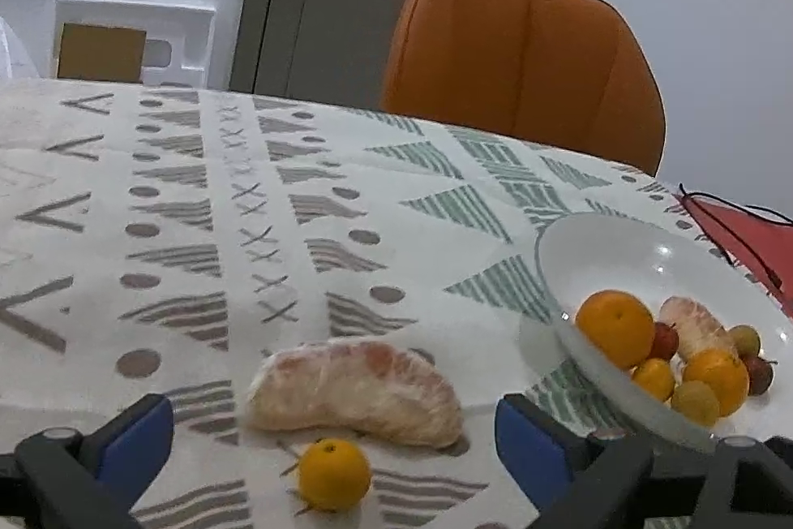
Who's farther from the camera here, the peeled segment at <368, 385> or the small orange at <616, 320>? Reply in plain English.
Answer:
The small orange.
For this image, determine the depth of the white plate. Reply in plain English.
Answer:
I'd say 348 mm.
